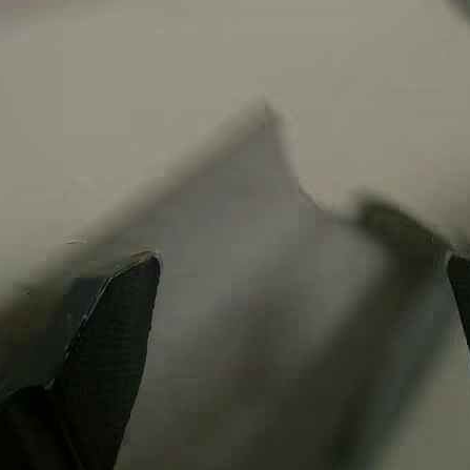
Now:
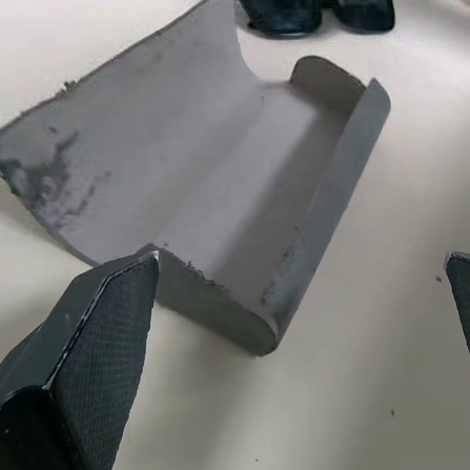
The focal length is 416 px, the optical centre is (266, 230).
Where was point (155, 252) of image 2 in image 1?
on the gripper
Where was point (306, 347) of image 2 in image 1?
out of view
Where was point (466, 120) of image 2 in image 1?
out of view
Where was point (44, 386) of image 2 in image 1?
on the gripper
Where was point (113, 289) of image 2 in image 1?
on the gripper
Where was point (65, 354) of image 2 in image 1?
on the gripper
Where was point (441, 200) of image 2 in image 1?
out of view
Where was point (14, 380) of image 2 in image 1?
on the gripper
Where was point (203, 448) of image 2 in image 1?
out of view
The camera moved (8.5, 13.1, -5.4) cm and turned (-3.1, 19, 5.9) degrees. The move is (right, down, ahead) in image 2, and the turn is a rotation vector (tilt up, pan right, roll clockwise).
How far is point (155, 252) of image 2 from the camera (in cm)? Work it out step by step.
Match in image 1: it moves with the camera, so can't triangulate
Depth by eye ≈ 10.0 cm
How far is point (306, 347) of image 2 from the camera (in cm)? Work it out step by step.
Match in image 1: out of view, so can't triangulate
Depth by eye ≈ 14.9 cm
